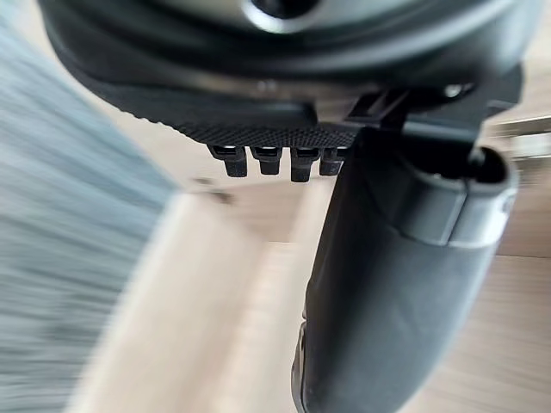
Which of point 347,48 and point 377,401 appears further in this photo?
point 377,401

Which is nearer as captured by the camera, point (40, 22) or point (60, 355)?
point (40, 22)

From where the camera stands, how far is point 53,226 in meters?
0.53

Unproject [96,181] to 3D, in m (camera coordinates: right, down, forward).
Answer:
(-0.435, -0.085, 0.588)

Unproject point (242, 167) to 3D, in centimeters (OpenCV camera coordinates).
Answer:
(-2.6, -3.1, 15.2)

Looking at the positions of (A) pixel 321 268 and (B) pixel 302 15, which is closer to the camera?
(B) pixel 302 15

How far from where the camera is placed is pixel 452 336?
53mm

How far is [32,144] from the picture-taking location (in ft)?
1.64

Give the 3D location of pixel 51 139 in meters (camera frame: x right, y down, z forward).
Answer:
(-0.484, -0.163, 0.523)

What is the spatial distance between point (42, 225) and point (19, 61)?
0.32 meters

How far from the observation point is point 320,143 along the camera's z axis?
0.275ft

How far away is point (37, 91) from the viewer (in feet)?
1.65

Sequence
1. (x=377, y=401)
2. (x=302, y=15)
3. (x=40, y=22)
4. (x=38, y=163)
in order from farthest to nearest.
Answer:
(x=38, y=163), (x=40, y=22), (x=377, y=401), (x=302, y=15)

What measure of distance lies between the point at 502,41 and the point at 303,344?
0.08 metres

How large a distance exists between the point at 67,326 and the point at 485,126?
2.635 feet

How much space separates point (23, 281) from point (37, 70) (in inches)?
16.56

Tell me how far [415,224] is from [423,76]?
25 millimetres

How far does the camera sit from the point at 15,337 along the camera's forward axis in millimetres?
481

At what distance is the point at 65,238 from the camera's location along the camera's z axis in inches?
21.42

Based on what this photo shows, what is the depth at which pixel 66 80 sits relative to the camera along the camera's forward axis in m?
0.49

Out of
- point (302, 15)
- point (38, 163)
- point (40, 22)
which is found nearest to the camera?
point (302, 15)

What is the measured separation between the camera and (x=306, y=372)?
7.0 centimetres
